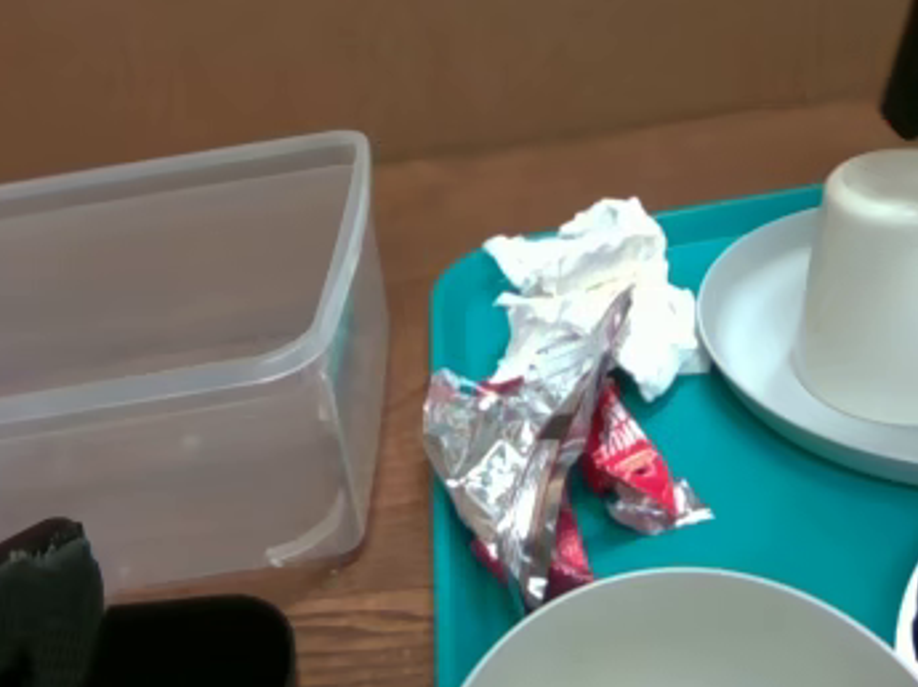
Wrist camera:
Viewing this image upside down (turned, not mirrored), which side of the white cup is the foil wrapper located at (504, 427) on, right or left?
right
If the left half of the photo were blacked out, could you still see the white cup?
yes
